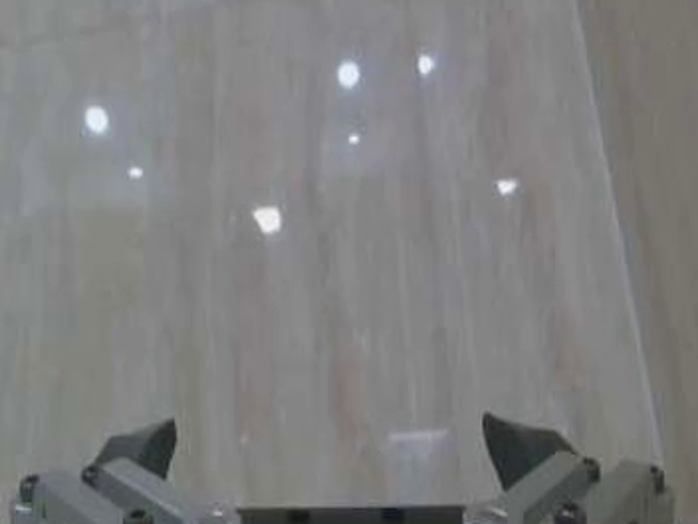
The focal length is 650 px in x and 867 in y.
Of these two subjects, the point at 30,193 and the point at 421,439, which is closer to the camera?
the point at 421,439

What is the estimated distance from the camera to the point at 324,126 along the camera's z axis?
710 mm

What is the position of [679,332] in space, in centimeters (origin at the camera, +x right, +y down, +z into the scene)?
(27.2, 4.4, 54.6)

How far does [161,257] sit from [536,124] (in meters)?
0.41

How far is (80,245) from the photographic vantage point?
696 mm

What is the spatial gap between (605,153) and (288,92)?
0.34 meters

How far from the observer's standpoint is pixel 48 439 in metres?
0.64

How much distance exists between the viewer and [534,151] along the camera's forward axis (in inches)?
26.86

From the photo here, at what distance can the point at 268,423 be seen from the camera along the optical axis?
628 mm

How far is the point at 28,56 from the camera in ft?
2.48

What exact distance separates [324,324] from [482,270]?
6.45 inches

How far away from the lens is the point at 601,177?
0.67 meters

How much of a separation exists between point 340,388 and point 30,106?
45.1 centimetres

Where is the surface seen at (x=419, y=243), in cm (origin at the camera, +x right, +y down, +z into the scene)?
(7.2, -1.4, 66.6)

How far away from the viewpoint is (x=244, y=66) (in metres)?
0.73

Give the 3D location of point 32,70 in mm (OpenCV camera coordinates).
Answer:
(-382, -173, 750)

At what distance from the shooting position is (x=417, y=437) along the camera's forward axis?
61.4cm

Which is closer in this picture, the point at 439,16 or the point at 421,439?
the point at 421,439

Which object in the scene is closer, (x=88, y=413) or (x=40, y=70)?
(x=88, y=413)

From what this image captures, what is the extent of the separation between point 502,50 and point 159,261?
41.3cm

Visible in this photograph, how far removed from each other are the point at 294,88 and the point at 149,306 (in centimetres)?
24.2
